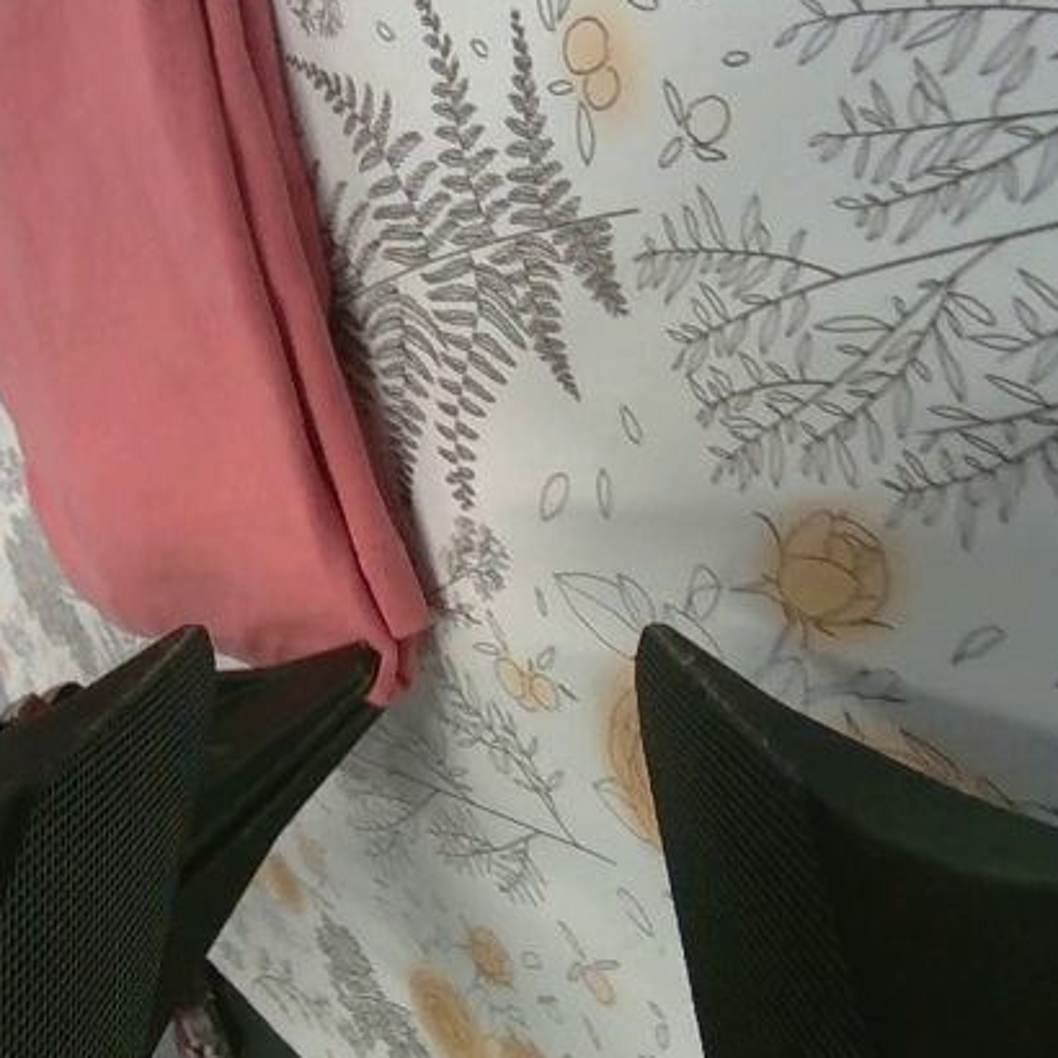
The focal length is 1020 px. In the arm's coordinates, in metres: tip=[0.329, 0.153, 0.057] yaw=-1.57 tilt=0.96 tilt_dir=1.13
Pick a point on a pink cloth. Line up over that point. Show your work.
Pink cloth: at (83, 130)
Going straight down, the gripper lands at: (636, 549)
Offset right in the image ≈ -0.164 m
Offset up in the image ≈ 0.050 m
Image right, in the arm's axes = (cos(yaw), sin(yaw)) = (cos(-1.57), sin(-1.57)) = (0.001, -1.000)
Image up, in the arm's axes = (-sin(yaw), cos(yaw)) = (1.000, 0.001)
Move = offset right · image right + offset up · image up = -0.164 · (0.001, -1.000) + 0.050 · (1.000, 0.001) = (0.050, 0.164) m
Target = tip + move = (0.329, 0.153) + (0.050, 0.164) = (0.379, 0.317) m
Distance to move = √(0.050² + 0.164²) = 0.171 m
Lined up to begin with (within 0.02 m)? 0.171 ≥ 0.02, so no
